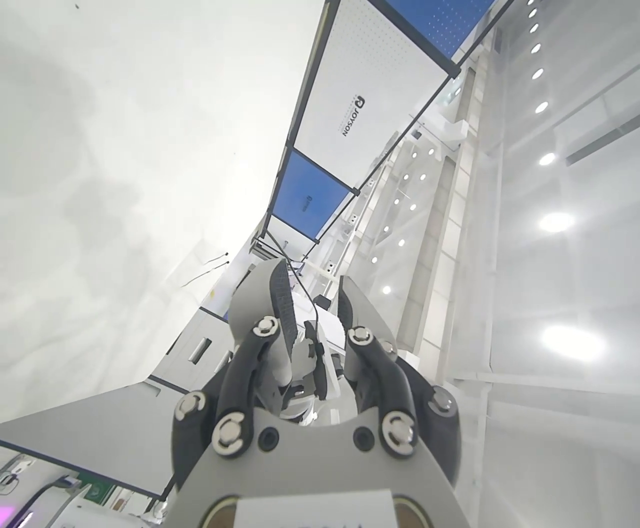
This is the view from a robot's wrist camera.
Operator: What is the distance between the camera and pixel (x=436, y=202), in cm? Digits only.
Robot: 648
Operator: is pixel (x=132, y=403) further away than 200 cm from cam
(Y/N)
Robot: N
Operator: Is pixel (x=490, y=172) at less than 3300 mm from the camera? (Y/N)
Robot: N
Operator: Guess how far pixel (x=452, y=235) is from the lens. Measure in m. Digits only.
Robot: 5.96
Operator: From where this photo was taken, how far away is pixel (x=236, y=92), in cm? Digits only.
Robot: 24
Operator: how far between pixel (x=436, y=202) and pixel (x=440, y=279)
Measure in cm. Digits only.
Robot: 243
